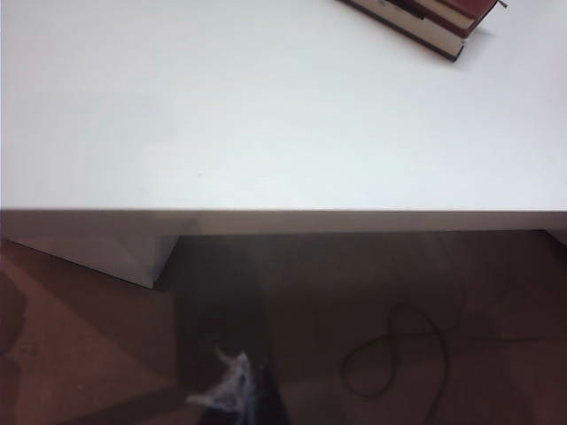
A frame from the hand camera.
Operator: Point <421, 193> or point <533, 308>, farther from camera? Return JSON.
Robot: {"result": "point <533, 308>"}
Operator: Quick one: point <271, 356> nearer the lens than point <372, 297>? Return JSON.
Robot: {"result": true}
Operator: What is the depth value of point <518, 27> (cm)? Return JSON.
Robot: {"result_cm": 56.3}
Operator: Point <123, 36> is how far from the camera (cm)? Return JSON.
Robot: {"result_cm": 29.3}
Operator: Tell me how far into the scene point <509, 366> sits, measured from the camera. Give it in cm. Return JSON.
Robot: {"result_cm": 113.8}
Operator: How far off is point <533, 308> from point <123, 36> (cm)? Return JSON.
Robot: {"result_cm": 141.7}
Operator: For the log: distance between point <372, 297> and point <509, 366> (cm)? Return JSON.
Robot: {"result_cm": 43.1}
